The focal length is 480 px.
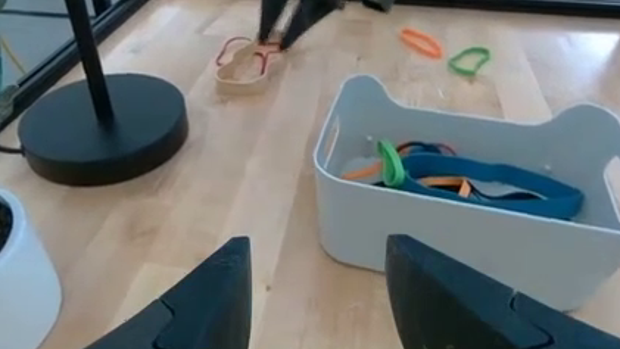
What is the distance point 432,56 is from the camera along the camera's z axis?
59.2 cm

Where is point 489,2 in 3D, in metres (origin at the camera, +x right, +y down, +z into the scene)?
(0.259, -0.251, 0.708)

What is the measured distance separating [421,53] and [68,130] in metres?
0.415

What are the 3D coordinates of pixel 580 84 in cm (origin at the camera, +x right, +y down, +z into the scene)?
(30.0, -10.0, 55.0)

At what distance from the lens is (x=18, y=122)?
1.366 ft

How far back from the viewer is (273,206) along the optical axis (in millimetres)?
383

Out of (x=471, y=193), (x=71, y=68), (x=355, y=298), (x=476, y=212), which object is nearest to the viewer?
(x=476, y=212)

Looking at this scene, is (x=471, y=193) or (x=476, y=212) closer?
(x=476, y=212)

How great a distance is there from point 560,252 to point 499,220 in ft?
0.137

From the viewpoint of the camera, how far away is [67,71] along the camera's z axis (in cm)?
52.9

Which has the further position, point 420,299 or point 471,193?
point 471,193

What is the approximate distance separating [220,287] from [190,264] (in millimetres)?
270

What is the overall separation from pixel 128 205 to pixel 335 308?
0.186 m

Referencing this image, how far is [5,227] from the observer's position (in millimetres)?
272

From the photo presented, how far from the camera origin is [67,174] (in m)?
0.384

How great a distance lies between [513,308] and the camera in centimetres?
7.2

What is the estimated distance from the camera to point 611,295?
333mm
